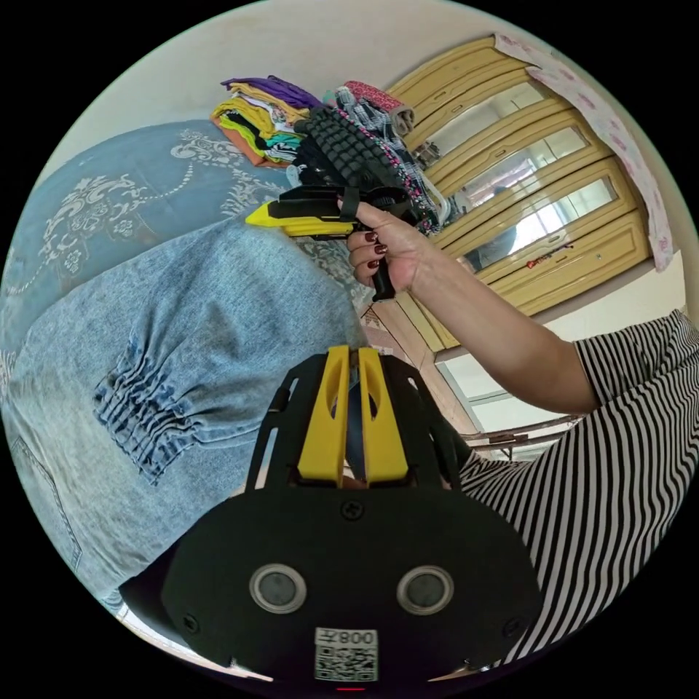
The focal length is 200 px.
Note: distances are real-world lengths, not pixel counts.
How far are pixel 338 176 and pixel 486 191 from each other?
3.962 ft

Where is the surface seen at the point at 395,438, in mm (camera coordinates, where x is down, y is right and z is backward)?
(31, 16, -72)

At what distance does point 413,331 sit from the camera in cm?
176.9

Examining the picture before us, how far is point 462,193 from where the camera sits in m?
0.966

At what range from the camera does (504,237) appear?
101.8cm

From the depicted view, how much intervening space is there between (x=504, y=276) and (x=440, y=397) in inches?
45.91

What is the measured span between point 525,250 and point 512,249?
93 mm

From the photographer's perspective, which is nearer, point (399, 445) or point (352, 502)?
point (352, 502)

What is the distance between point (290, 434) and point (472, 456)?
0.370m

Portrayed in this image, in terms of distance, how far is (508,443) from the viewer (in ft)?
2.828

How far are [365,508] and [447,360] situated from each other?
6.237ft

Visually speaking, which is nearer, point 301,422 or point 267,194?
point 301,422

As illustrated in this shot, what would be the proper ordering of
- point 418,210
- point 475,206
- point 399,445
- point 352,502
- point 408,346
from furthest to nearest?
point 408,346, point 475,206, point 418,210, point 399,445, point 352,502

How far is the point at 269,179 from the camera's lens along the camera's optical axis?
0.428m

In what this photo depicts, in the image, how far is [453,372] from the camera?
1.799m

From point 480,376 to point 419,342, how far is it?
0.674 meters

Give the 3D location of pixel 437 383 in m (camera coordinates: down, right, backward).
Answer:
(0.251, 0.783, -1.809)

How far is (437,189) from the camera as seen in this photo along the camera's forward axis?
1.000 m

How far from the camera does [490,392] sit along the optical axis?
68.07 inches

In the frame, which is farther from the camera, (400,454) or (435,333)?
(435,333)

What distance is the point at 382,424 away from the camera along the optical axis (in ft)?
0.255

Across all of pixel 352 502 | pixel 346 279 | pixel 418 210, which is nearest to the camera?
pixel 352 502

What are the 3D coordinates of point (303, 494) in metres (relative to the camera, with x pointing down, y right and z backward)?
(0.040, -0.014, -0.050)
